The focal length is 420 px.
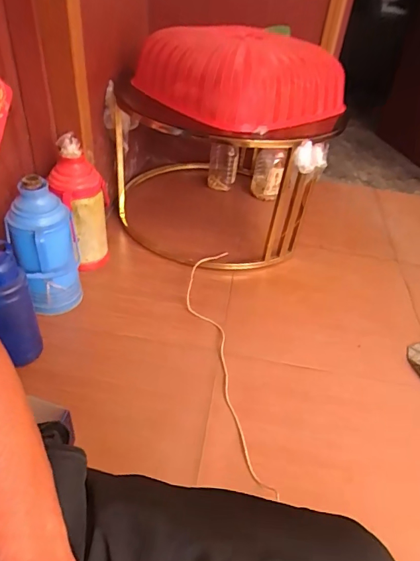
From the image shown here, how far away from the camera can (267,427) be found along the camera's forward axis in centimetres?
96.2

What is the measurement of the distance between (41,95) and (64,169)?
190 millimetres

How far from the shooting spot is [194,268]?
1.35 metres

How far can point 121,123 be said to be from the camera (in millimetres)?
1230

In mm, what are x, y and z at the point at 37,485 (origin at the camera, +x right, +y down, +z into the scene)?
(-131, 155, 314)

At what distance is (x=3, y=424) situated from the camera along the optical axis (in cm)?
32.0

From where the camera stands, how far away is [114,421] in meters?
0.95

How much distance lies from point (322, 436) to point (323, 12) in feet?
7.68

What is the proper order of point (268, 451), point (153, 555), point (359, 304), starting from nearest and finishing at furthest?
point (153, 555)
point (268, 451)
point (359, 304)

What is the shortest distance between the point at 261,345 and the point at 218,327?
128 millimetres

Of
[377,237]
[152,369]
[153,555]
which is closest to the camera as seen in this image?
[153,555]

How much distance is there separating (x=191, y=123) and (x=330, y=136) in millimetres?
427

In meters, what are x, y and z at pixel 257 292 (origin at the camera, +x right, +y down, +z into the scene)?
(0.151, 0.037, 1.327)

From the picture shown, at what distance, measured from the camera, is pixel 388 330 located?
48.35 inches

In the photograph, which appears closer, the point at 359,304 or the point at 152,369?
the point at 152,369

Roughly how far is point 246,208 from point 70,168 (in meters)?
0.72

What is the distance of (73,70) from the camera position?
3.399 feet

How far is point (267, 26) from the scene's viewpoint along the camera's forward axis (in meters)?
1.33

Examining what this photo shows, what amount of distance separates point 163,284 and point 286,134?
22.25 inches

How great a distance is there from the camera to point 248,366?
3.573 ft

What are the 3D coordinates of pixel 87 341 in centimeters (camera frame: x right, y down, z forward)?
(-31.8, 15.9, 108.0)

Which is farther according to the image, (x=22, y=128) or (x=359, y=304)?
(x=359, y=304)

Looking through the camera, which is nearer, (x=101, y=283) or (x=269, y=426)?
(x=269, y=426)
